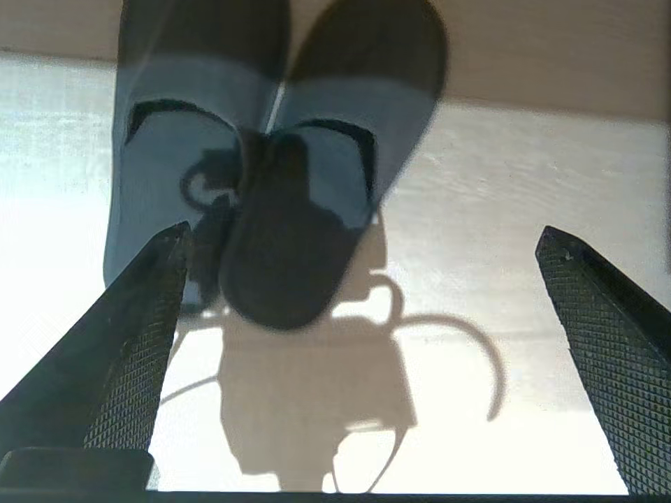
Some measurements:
Locate any slippers with one point. Answer: (276, 174)
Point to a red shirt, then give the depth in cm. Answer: I can't see the red shirt here.
